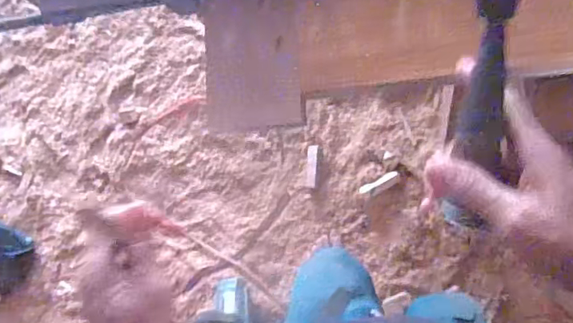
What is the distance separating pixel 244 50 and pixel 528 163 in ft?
1.194

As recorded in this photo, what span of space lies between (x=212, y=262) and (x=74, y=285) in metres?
0.407

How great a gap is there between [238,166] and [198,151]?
12.1 cm

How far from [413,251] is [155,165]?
70.5 cm

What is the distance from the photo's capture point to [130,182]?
1463 mm

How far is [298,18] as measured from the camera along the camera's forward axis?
0.597m

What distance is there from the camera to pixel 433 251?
1240 mm

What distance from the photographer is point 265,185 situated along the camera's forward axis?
1382 mm

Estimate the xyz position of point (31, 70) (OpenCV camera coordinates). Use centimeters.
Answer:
(-71.7, -25.7, 156.2)

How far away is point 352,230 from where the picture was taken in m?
1.319

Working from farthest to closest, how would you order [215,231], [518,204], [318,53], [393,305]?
[215,231], [393,305], [318,53], [518,204]

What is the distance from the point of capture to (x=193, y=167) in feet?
4.702

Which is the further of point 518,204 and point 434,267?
point 434,267

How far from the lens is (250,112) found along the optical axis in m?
0.626

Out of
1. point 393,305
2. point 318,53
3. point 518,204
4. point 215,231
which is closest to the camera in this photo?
point 518,204

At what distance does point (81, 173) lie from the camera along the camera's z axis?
59.02 inches

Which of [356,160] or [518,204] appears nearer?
[518,204]

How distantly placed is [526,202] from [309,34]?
1.114 ft

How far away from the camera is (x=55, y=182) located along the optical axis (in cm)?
150.7

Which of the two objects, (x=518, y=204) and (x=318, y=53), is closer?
(x=518, y=204)

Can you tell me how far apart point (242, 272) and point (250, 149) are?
1.021 feet

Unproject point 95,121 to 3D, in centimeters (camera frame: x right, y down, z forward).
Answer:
(-52.2, -11.0, 151.0)

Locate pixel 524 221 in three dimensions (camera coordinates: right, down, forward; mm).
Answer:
(145, 37, 322)
